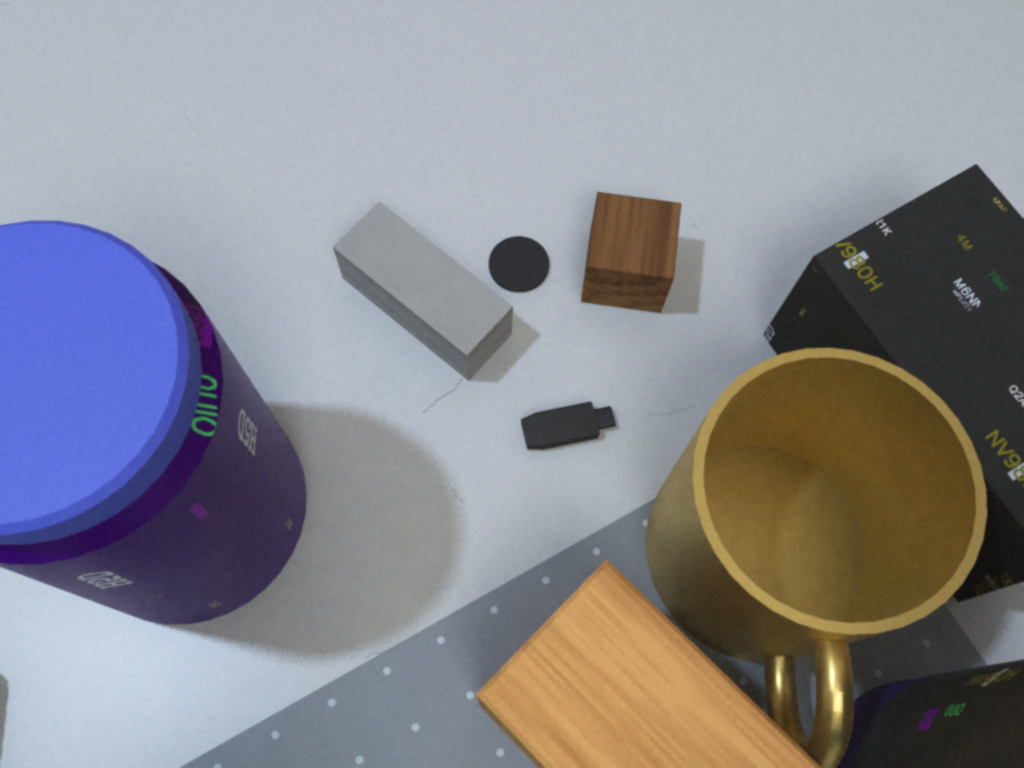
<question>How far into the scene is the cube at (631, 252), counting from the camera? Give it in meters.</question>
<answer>0.377</answer>
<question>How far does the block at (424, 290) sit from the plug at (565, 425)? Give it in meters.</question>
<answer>0.072</answer>
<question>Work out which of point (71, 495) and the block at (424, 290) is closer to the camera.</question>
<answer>point (71, 495)</answer>
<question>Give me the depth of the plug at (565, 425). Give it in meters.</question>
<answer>0.381</answer>
